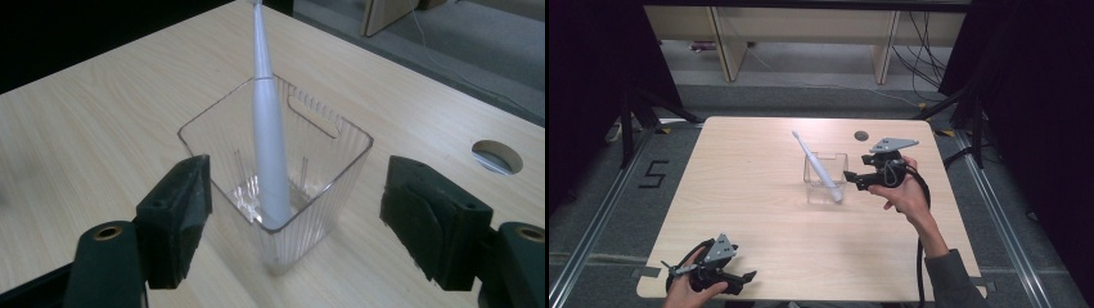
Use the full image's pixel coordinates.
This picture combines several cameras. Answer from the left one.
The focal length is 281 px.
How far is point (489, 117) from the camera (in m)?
0.345
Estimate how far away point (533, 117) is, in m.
1.073
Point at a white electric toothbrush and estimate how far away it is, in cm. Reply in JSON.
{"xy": [268, 140], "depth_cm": 21.6}
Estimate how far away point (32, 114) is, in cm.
38.2
